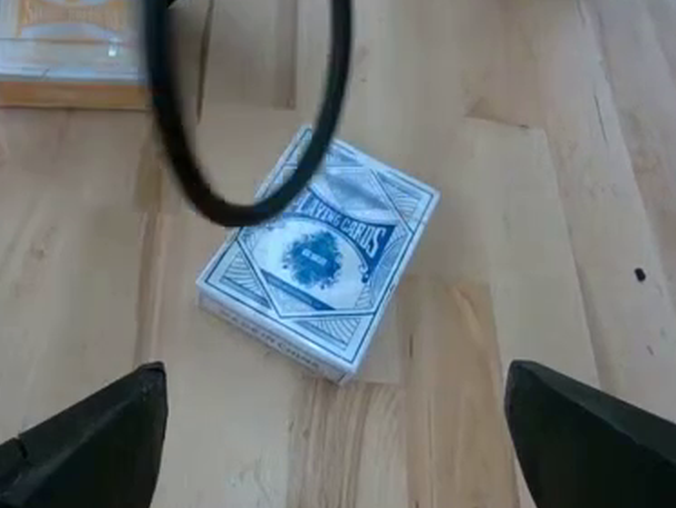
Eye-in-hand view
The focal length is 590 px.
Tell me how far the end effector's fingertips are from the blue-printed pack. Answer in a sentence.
It measures 11 cm.
